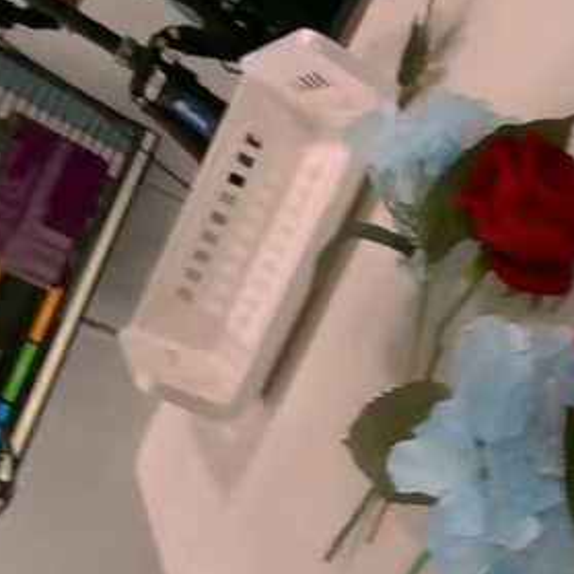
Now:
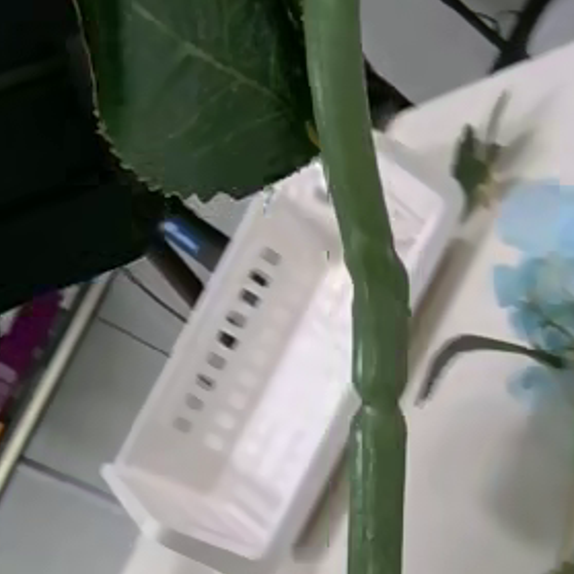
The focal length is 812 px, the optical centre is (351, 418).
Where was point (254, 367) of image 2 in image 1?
[243, 241]
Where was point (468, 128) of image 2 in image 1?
[415, 16]
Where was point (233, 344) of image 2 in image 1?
[224, 221]
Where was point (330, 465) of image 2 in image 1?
[284, 328]
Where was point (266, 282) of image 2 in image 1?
[250, 164]
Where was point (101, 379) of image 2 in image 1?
[152, 243]
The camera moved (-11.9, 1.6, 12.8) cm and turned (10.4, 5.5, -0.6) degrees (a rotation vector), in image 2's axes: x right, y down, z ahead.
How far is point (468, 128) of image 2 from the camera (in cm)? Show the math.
In image 1: (415, 16)
Lens distortion: small
With the camera's turn undone = (415, 16) rotated by (-10.4, -5.5, 0.6) degrees = (338, 187)
Shift in x = 338 - 468 = -130 px
Pixels from centre = 338 - 351 = -13 px
Depth = (focal length * move right - pixels from centre * move ahead) / shift = (812 * (-11.9) - (-13) * 12.8) / (-130) = (-9662.8 - (-166.4)) / (-130) = -9496.4 / (-130) = 73.0 cm
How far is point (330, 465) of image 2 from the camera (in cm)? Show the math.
In image 1: (284, 328)
Lens distortion: small
With the camera's turn undone = (284, 328) rotated by (-10.4, -5.5, 0.6) degrees = (205, 475)
Shift in x = 205 - 330 = -125 px
Pixels from centre = 205 - 351 = -146 px
Depth = (focal length * move right - pixels from centre * move ahead) / shift = (812 * (-11.9) - (-146) * 12.8) / (-125) = (-9662.8 - (-1868.8)) / (-125) = -7794 / (-125) = 62.4 cm
